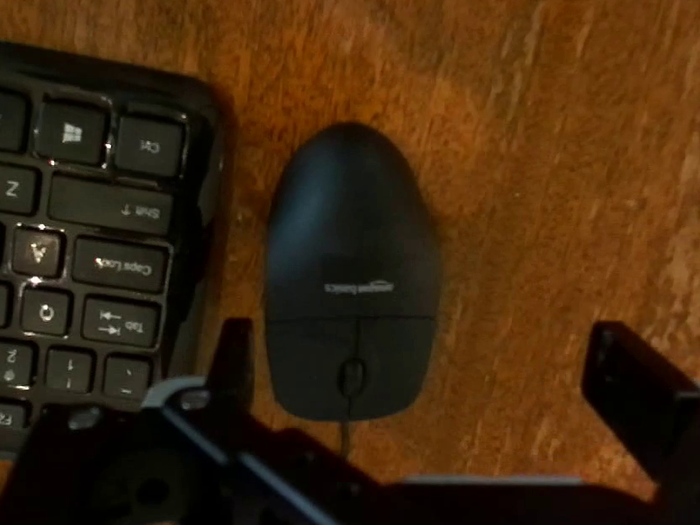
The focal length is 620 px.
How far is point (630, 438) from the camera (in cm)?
13.9
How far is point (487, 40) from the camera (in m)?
0.211
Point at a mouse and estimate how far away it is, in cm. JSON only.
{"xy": [352, 240], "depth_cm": 19.6}
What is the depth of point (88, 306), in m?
0.200
